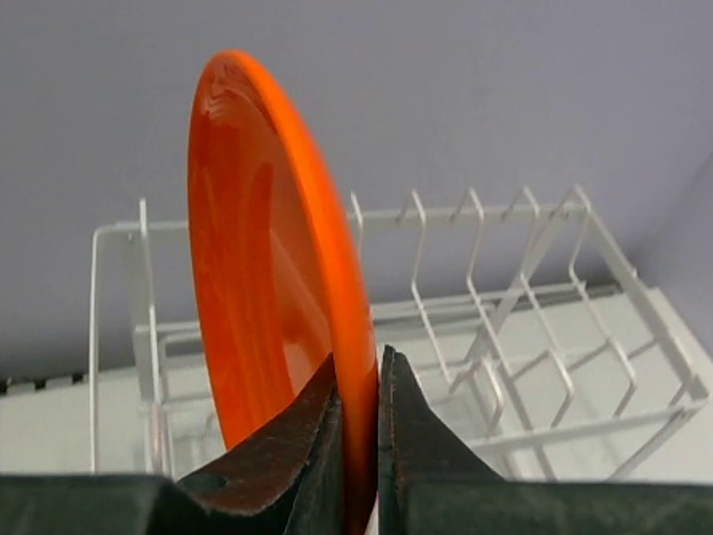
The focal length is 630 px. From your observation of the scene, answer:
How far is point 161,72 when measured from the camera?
395mm

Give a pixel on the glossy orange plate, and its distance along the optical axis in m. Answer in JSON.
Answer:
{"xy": [257, 276], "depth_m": 0.223}

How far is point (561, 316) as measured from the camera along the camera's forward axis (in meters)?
0.684

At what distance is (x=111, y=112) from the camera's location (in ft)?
1.328

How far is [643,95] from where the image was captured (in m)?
0.541

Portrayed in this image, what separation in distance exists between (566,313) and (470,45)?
354 millimetres

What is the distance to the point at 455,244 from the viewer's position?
2.030 feet

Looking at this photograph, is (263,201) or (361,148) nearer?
(263,201)

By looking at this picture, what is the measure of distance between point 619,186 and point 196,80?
43.7 centimetres

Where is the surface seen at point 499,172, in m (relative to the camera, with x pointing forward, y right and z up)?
(0.559, 0.128, 0.085)

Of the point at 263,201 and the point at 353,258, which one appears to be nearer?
the point at 353,258

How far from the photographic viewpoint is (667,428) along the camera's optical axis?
337 millimetres

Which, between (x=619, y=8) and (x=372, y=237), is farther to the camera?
(x=372, y=237)

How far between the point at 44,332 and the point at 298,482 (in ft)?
1.738

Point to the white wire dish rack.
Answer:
[505,308]

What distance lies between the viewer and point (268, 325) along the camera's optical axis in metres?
0.222

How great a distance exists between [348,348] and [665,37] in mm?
498

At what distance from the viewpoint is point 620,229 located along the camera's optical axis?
696 millimetres

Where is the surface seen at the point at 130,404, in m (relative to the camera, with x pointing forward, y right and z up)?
(0.538, -0.191, -0.116)
